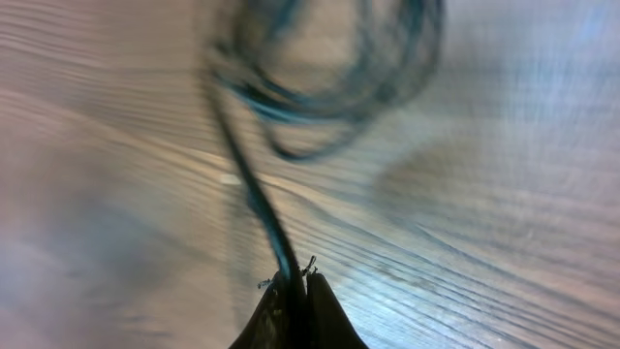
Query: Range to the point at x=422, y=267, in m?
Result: 0.164
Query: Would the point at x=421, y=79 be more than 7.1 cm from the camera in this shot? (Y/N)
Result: Y
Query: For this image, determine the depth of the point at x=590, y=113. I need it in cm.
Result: 12.4
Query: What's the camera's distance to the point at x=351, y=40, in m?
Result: 0.158
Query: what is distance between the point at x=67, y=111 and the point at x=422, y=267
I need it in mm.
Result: 305
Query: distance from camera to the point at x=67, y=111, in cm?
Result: 26.8
